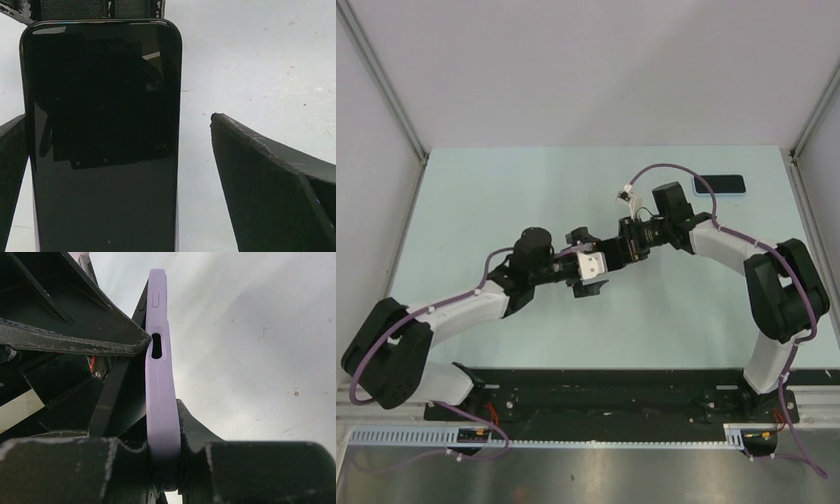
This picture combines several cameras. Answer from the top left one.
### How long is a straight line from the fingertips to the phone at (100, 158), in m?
0.023 m, roughly.

